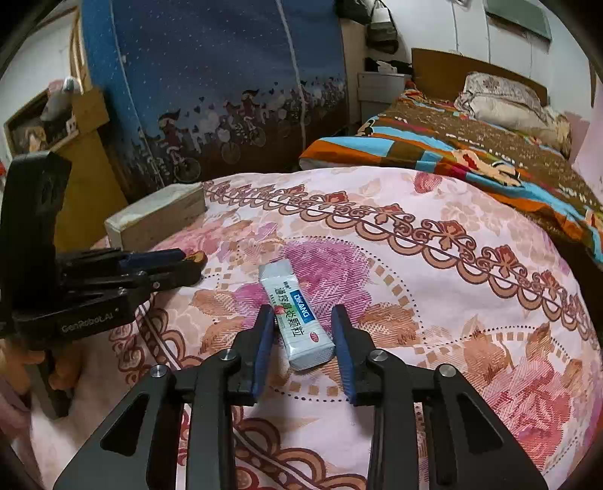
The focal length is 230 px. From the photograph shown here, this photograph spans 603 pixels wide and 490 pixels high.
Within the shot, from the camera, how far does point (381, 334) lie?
10.5cm

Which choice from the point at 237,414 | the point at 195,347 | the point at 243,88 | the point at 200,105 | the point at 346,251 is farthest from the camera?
the point at 243,88

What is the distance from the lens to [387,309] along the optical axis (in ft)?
0.375

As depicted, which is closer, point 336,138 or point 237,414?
point 237,414

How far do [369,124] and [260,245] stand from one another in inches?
30.45

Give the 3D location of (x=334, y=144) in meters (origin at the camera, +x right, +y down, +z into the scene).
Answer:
(0.080, -0.244, 0.484)

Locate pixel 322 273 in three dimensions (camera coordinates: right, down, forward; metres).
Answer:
(0.014, 0.013, 0.137)

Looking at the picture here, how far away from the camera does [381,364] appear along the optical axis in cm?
7.0

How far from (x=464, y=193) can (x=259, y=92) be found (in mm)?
896

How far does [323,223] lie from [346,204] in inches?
1.11

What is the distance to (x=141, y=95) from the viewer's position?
0.441 m

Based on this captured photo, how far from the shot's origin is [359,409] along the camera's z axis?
8.1 cm

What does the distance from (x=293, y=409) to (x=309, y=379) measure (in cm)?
1.6

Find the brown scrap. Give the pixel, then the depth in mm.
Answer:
[196, 257], 167 mm

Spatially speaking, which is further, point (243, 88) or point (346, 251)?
point (243, 88)

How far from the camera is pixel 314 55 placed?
924mm

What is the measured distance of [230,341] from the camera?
0.110m

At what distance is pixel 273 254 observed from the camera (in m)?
0.156
